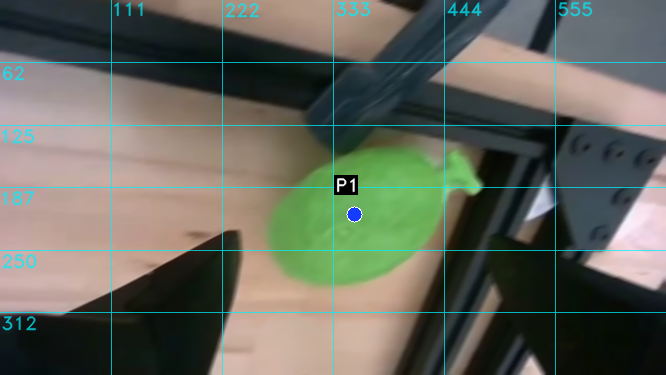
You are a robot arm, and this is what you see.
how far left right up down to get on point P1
Translate 0.3 cm left and 0.6 cm up.

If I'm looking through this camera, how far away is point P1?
Depth: 12.0 cm.

